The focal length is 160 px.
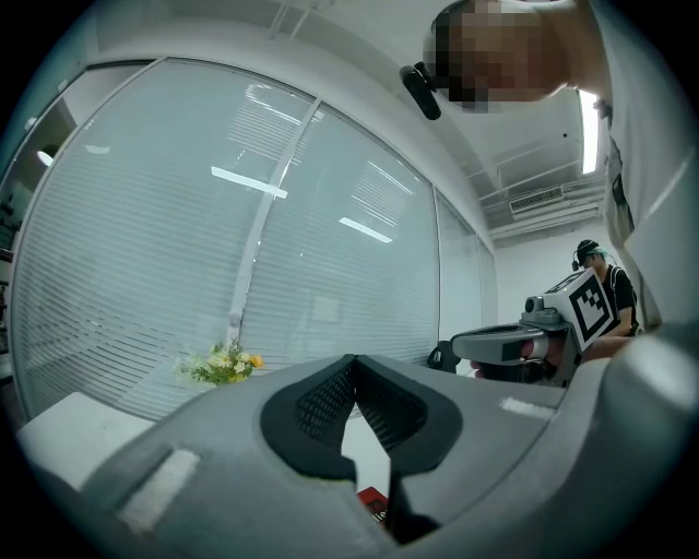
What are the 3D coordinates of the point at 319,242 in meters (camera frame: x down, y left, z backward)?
(-0.129, 0.116, -0.601)

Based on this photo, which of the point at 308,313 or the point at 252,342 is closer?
the point at 252,342

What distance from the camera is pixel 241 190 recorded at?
46.0 centimetres

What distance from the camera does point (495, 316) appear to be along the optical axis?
1974 millimetres

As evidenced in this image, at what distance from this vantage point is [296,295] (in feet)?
1.75

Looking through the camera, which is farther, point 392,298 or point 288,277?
point 392,298

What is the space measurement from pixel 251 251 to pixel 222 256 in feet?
0.30

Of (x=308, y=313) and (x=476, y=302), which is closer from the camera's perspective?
(x=308, y=313)

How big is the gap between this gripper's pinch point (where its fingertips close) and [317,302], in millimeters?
480

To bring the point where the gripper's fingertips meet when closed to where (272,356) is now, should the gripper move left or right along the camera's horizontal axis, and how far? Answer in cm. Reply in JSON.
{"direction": "left", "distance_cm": 25.5}

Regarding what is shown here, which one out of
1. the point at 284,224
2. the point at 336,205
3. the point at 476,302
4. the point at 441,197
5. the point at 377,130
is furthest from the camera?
the point at 476,302

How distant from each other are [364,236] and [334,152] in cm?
45.7

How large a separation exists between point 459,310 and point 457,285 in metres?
0.20

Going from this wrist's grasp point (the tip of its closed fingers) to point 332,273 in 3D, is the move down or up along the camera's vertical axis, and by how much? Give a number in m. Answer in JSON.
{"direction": "up", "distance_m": 0.068}

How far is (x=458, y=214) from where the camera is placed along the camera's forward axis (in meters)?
1.49

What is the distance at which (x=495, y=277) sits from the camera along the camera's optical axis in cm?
218.4

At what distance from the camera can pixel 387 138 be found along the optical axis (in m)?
0.97

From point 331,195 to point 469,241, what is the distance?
1.65 m

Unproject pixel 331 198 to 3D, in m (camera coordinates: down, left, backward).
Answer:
(-0.335, 0.081, -0.654)

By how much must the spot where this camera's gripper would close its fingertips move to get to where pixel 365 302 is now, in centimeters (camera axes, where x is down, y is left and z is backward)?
(5.5, -5.4, -57.6)

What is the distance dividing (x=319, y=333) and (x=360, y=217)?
526 millimetres

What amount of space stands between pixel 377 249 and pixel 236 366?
0.68 m

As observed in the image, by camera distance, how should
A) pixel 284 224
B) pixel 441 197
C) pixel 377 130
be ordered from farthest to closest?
pixel 441 197 → pixel 377 130 → pixel 284 224

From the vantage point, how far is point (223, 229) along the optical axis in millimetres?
422

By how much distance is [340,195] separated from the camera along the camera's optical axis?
2.230 feet

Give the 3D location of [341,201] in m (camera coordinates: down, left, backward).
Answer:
(-0.331, 0.040, -0.680)

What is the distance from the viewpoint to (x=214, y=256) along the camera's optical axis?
15.89 inches
